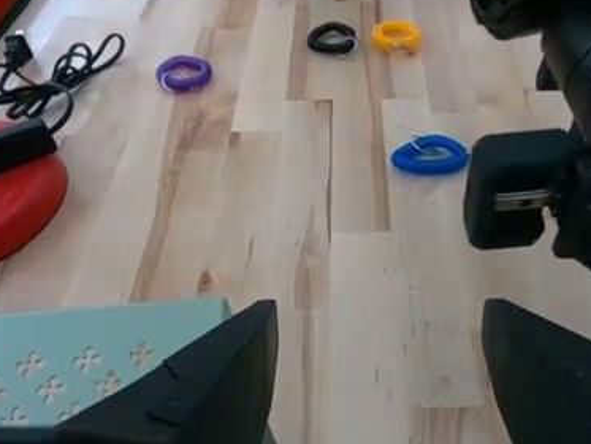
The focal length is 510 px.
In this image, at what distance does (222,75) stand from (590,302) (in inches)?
14.85

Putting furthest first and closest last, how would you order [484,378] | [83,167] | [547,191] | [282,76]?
1. [282,76]
2. [83,167]
3. [484,378]
4. [547,191]

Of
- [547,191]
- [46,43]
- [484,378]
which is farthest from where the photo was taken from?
[46,43]

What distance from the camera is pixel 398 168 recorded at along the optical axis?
1.329ft

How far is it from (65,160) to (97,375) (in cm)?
33.6

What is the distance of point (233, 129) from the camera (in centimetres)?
45.2

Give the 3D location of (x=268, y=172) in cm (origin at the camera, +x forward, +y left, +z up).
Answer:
(41.4, 2.1, 4.0)

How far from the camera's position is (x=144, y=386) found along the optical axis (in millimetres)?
69

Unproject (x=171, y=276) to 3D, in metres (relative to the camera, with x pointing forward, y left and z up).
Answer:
(0.355, 0.083, -0.037)

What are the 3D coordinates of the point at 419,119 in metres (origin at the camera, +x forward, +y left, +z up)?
(0.443, -0.109, 0.089)

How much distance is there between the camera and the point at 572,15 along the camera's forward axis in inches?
10.54

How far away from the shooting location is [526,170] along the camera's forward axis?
20.2 cm

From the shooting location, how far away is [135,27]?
22.72 inches

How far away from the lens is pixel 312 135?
17.32 inches

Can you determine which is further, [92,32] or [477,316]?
[92,32]

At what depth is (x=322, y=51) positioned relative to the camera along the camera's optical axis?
1.708 ft

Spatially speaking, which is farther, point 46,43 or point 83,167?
point 46,43

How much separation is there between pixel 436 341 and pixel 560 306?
8.5 cm

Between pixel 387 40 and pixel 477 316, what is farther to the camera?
pixel 387 40

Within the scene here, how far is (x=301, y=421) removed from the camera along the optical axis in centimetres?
28.3

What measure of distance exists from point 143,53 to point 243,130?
173mm

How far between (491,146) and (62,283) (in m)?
0.292

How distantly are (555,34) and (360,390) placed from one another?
22.9 cm
